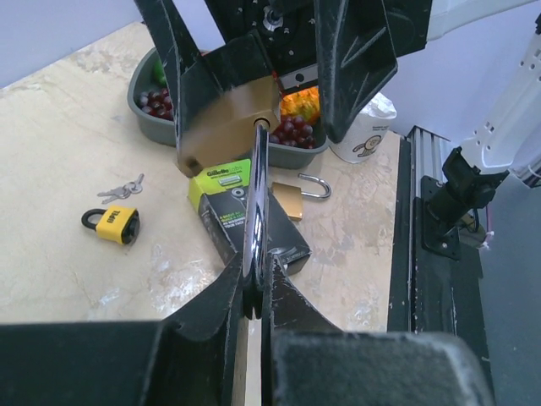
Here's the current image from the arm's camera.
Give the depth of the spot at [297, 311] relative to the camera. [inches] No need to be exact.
3 inches
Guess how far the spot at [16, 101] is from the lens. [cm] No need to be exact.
53 centimetres
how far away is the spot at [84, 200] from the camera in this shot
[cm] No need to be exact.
45 centimetres
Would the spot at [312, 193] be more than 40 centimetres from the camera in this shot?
Yes
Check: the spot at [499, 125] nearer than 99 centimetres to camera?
Yes
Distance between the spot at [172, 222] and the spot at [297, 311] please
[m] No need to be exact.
0.41 metres
